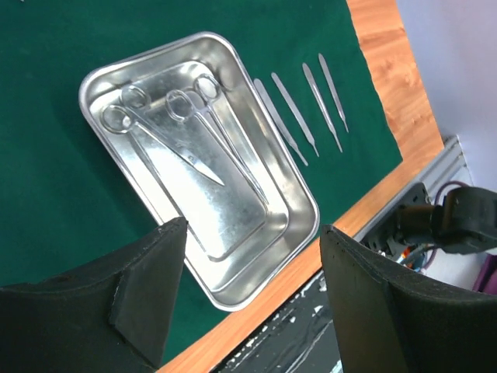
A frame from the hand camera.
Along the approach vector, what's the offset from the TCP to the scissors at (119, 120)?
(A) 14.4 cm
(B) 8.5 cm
A
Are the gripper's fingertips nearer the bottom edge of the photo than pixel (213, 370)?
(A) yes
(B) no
B
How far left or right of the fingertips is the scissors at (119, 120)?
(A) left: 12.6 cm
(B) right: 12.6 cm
A
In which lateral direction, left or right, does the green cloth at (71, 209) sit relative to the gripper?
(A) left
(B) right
A
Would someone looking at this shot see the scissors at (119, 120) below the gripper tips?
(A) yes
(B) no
B
